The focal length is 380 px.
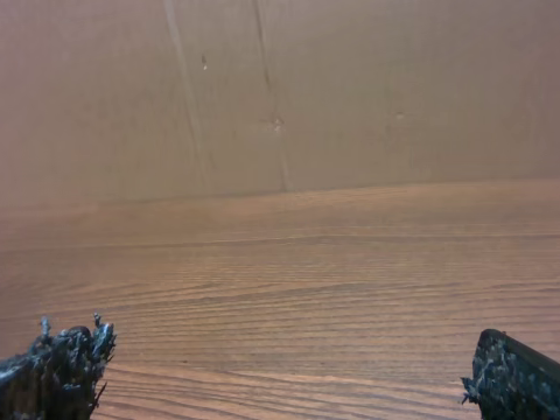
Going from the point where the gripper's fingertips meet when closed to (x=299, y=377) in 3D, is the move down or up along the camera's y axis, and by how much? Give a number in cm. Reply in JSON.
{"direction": "down", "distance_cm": 10.1}

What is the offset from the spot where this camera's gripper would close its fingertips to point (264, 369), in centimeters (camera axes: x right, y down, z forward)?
(-1.6, 10.0, 22.5)

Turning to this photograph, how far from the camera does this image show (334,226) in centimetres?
51.9

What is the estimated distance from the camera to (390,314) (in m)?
0.352

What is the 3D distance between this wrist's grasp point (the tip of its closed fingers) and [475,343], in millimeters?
273

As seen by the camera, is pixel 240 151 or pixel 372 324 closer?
pixel 372 324

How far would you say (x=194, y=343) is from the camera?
1.190ft

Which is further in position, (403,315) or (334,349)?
(403,315)

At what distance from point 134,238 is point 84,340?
537mm

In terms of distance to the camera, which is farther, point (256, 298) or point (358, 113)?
point (358, 113)

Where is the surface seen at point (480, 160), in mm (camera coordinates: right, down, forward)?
(304, -75, 561)

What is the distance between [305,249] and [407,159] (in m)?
0.238

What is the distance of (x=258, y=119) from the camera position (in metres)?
0.615

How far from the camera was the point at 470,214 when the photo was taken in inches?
19.10

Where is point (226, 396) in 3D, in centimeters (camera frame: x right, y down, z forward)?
(-4.2, 14.9, 30.3)

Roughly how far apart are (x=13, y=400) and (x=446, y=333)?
1.065 ft

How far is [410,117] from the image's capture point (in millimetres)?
559

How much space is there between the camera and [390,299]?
36.9cm

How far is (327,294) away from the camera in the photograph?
1.291 feet

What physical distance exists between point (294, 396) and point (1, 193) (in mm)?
815

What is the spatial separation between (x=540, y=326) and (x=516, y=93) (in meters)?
0.349

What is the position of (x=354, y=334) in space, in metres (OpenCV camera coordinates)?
(0.067, 0.111, 0.337)

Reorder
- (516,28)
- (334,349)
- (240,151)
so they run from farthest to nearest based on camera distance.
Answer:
(240,151)
(516,28)
(334,349)

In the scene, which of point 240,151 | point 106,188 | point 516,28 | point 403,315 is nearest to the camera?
point 403,315

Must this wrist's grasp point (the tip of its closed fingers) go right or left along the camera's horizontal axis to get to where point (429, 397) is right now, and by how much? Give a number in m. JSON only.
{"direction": "right", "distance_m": 0.106}

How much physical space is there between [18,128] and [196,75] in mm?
393

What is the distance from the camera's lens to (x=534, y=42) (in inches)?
18.96
